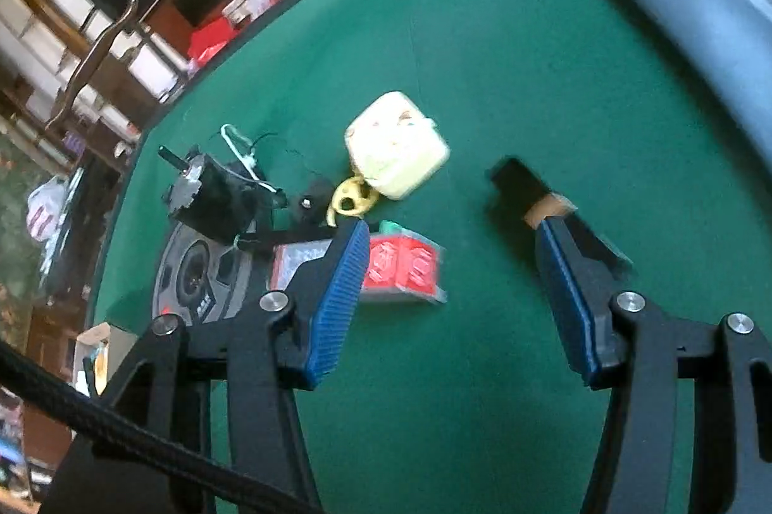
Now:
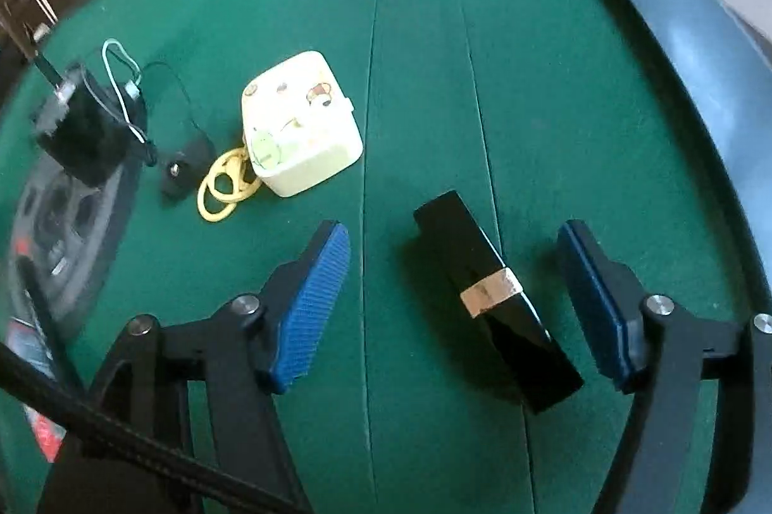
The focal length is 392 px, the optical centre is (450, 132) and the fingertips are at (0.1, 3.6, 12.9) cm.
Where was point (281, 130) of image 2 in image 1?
[383, 151]
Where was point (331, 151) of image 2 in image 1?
[424, 157]
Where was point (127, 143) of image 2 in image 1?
[256, 199]
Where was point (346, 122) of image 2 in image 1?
[430, 134]
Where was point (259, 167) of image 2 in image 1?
[374, 180]
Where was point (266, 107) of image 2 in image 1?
[367, 140]
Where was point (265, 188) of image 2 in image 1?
[382, 197]
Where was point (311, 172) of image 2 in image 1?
[414, 176]
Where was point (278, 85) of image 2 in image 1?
[372, 122]
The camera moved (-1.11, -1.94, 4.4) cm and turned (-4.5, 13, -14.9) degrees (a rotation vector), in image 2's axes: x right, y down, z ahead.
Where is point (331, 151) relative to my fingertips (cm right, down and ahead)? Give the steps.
Same point in image 1: (424, 157)
Lens distortion: small
Without the rotation = (424, 157) rotated by (4.5, -13, 14.9) degrees = (331, 107)
Parallax in y = 107 − 151 = -44 px
Pixels from centre = 107 − 132 = -25 px
Depth = (focal length × move down − pixels from centre × move ahead) ÷ parallax = (392 × (-1.94) − (-25) × 4.4) ÷ (-44) = (-760.48 − (-110)) ÷ (-44) = -650.48 ÷ (-44) = 14.8 cm
Right of the camera = (x − centre x) × depth ÷ focal length = (331 − 450) × 14.8 ÷ 392 = -4.5 cm
Down from the camera = (y − centre y) × depth ÷ focal length = (151 − 132) × 14.8 ÷ 392 = 0.7 cm
From the fingertips = (right, down, depth) − fingertips = (-4.5, 0.7, 14.8) − (0.1, 3.6, 12.9) = (-4.6, -2.9, 1.9) cm
If I closed now, would that point be between the fingertips? no
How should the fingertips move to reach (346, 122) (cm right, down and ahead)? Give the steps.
Same point in image 1: (430, 134)
Lens distortion: small
Without the rotation = (430, 134) rotated by (4.5, -13, 14.9) degrees = (343, 86)
Parallax in y = 86 − 122 = -36 px
Pixels from centre = 86 − 132 = -46 px
Depth = (focal length × move down − pixels from centre × move ahead) ÷ parallax = (392 × (-1.94) − (-46) × 4.4) ÷ (-36) = (-760.48 − (-202.4)) ÷ (-36) = -558.08 ÷ (-36) = 15.5 cm
Right of the camera = (x − centre x) × depth ÷ focal length = (346 − 450) × 15.5 ÷ 392 = -4.1 cm
Down from the camera = (y − centre y) × depth ÷ focal length = (122 − 132) × 15.5 ÷ 392 = -0.4 cm
From the fingertips = (right, down, depth) − fingertips = (-4.1, -0.4, 15.5) − (0.1, 3.6, 12.9) = (-4.2, -4.0, 2.6) cm
If I closed now, would that point be between the fingertips? no
